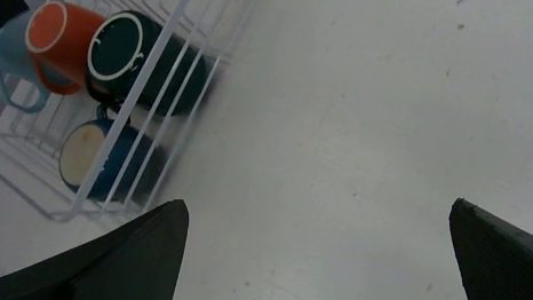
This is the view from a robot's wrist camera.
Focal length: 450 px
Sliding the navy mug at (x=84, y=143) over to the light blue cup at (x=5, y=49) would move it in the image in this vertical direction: up.
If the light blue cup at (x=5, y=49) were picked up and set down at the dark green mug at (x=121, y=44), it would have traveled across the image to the right.
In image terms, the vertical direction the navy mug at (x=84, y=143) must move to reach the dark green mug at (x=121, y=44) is up.
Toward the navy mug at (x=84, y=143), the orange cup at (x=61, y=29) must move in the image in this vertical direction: down.
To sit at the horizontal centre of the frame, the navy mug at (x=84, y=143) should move right.
